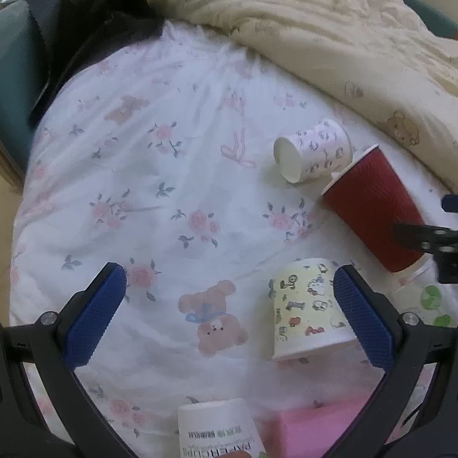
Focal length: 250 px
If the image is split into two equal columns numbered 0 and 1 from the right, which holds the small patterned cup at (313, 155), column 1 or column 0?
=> column 0
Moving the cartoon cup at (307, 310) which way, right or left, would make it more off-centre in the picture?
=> right
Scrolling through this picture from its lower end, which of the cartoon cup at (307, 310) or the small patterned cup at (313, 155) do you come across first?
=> the cartoon cup
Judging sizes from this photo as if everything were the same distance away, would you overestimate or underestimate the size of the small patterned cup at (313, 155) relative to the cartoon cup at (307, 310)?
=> underestimate
